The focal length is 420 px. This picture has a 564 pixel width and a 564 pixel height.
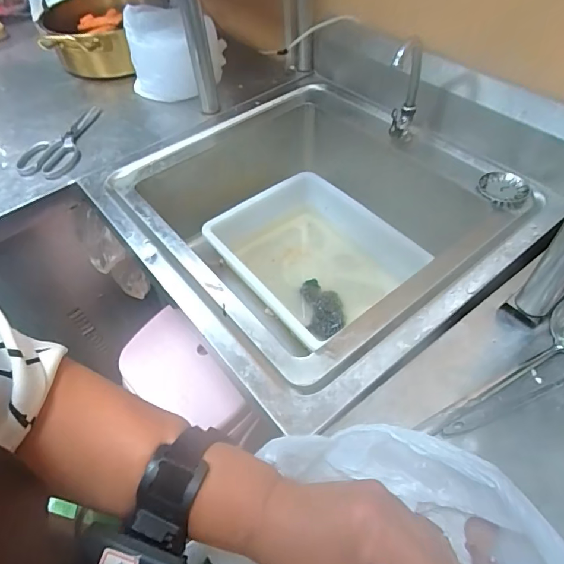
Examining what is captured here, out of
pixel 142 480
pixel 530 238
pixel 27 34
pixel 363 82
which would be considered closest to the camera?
pixel 142 480

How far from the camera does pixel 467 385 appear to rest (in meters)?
0.473

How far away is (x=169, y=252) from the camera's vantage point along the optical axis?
2.060ft

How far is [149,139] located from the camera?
0.816 meters

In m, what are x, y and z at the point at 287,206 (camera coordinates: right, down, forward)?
(0.012, -0.161, 0.902)

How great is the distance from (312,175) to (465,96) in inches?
12.81

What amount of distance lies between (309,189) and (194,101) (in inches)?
12.09

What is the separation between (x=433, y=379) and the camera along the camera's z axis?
484 mm

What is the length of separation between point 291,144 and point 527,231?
51.0 cm

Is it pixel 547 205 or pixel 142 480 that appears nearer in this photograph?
pixel 142 480

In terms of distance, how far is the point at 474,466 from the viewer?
1.148ft

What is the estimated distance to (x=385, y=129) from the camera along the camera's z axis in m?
0.812

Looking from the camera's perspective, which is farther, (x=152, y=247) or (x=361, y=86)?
(x=361, y=86)

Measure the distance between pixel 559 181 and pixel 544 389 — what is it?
34.8cm

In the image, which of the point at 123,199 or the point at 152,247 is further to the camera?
the point at 123,199

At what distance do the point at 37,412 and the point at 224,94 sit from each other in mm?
811

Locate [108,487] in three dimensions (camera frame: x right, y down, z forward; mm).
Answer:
(-111, 131, 269)

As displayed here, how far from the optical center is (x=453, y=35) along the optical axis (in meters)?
1.411

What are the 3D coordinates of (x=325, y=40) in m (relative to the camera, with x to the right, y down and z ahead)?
(0.089, -0.498, 0.867)

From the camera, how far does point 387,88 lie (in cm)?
78.3

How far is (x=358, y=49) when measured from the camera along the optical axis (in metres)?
0.784

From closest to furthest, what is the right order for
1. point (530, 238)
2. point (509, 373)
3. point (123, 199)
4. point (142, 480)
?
point (142, 480) → point (509, 373) → point (530, 238) → point (123, 199)

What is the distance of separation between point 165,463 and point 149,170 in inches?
23.25
